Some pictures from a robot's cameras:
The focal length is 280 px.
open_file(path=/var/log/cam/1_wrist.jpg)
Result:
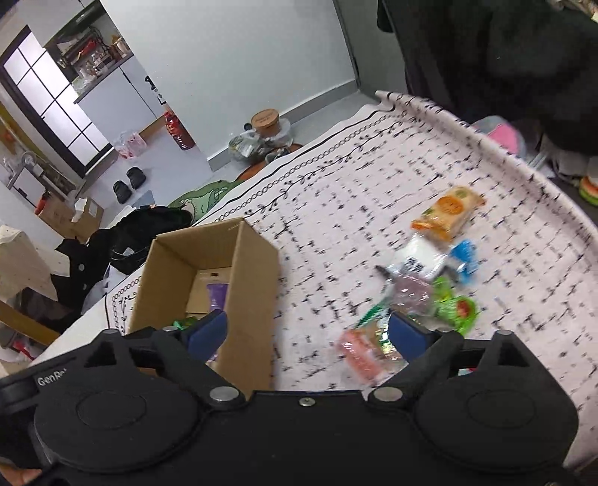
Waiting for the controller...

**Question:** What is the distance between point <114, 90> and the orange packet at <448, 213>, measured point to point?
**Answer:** Approx. 255.7 centimeters.

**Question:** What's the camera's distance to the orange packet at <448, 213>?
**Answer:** Approx. 27.7 centimeters.

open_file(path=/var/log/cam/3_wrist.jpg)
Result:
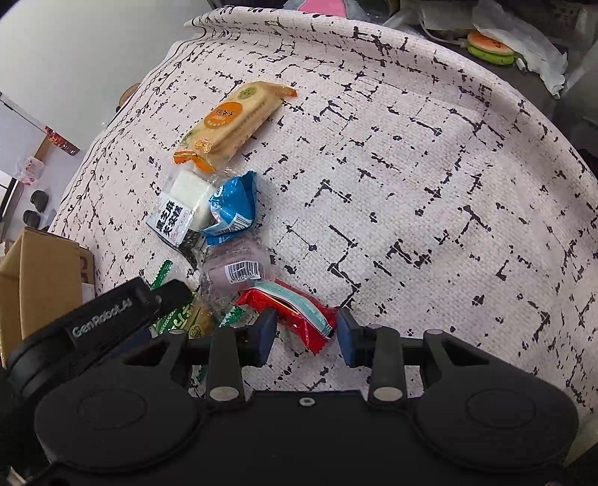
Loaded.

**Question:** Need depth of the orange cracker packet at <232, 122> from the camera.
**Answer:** Approx. 18.5 centimeters.

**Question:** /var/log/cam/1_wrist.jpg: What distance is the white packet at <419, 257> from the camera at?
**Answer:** Approx. 28.6 centimeters.

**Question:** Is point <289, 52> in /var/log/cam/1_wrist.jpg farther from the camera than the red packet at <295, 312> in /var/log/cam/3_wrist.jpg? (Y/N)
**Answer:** Y.

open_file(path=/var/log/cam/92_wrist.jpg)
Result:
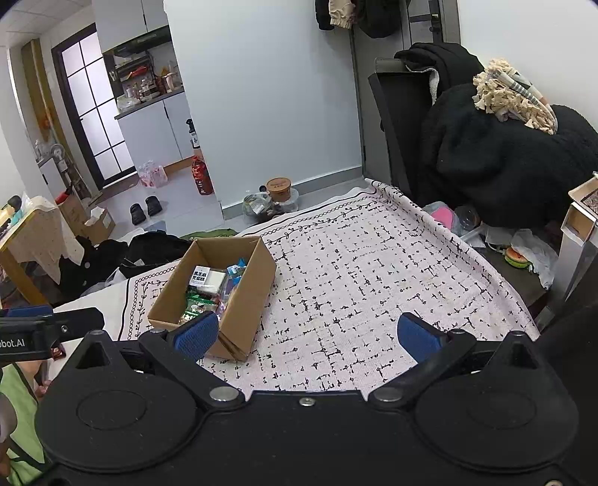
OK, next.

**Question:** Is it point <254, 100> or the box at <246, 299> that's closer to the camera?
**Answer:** The box at <246, 299>.

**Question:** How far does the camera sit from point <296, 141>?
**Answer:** Approx. 153.2 centimeters.

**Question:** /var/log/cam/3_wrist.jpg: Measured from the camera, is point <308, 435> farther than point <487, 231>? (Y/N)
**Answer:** N.

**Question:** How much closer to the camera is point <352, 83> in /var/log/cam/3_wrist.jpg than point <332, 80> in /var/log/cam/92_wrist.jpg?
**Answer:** 116.6 centimeters.

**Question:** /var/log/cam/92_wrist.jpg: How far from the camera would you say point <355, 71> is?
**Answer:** Approx. 136.1 centimeters.

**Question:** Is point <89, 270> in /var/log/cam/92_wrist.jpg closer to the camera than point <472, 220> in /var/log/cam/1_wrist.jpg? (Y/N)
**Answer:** N.

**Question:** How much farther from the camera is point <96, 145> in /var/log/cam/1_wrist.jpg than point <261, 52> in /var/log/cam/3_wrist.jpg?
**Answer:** 199.7 centimeters.

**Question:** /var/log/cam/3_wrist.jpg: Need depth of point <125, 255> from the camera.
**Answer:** Approx. 23.4 centimeters.

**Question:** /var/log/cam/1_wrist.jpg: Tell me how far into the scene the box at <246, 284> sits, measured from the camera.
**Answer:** Approx. 27.7 centimeters.

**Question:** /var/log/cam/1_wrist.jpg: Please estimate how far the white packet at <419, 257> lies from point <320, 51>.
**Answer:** Approx. 132.7 centimeters.

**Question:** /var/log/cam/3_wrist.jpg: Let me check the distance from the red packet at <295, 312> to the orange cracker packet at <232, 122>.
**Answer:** Approx. 14.1 centimeters.

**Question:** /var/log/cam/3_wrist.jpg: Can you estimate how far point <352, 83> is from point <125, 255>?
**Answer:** Approx. 26.3 centimeters.

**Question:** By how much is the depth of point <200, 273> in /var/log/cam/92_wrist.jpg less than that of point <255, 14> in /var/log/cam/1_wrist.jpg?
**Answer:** 40.6 centimeters.

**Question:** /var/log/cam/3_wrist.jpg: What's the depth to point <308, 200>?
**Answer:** Approx. 19.3 centimeters.

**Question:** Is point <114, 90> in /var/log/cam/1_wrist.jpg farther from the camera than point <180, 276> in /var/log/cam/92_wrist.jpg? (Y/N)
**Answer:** Y.

